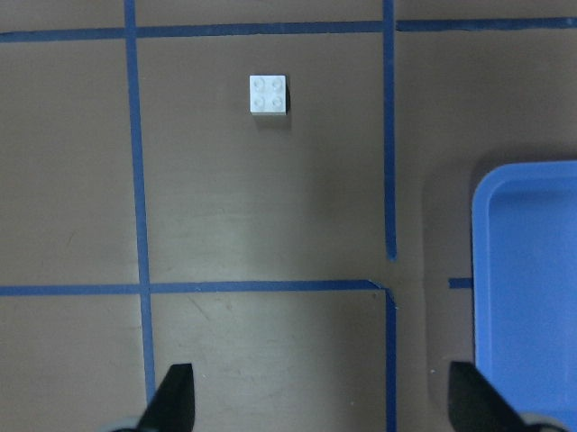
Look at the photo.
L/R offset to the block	left 3 centimetres
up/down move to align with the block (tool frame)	up 14 centimetres
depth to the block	38 centimetres
